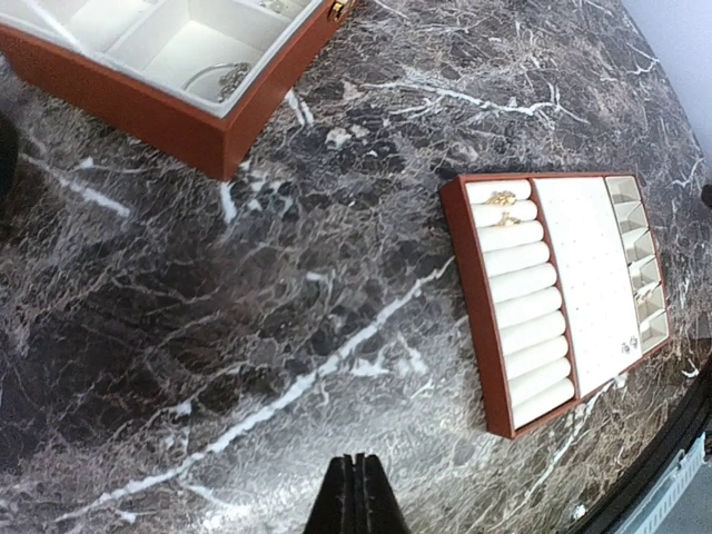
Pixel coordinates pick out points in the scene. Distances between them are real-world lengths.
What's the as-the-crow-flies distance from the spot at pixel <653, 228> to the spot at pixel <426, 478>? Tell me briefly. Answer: Estimated: 33.2 cm.
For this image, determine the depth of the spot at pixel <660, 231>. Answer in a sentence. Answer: It's about 30.7 cm away.
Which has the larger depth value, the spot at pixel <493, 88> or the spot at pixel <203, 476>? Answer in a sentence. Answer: The spot at pixel <493, 88> is deeper.
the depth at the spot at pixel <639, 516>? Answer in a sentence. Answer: It's 24.0 cm away.
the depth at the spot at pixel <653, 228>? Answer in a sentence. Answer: Its depth is about 30.3 cm.
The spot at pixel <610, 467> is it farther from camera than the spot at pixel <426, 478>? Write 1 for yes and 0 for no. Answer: 1
